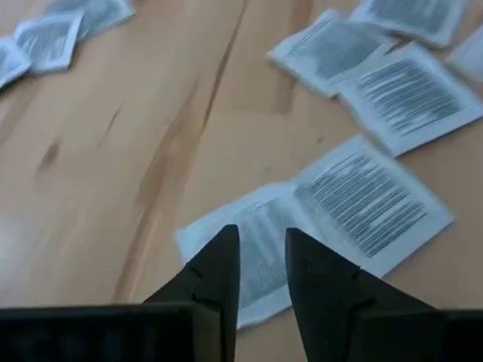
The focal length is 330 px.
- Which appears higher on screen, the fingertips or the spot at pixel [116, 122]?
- the spot at pixel [116, 122]
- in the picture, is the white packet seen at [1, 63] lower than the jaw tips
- no
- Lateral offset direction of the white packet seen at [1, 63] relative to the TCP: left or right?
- left
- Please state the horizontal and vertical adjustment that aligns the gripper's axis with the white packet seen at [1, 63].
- left by 170 mm / up by 57 mm
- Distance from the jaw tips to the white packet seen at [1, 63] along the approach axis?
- ~137 mm
